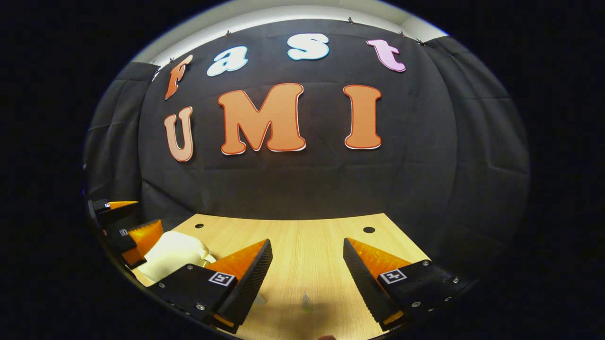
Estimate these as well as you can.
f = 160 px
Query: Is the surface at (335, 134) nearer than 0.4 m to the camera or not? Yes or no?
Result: no
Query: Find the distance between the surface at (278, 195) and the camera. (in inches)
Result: 26 in
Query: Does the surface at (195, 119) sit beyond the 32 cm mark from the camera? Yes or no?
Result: yes
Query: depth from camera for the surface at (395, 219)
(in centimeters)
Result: 72 cm
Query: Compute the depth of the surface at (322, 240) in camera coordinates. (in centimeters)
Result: 56 cm
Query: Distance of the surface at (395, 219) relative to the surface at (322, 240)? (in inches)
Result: 19 in
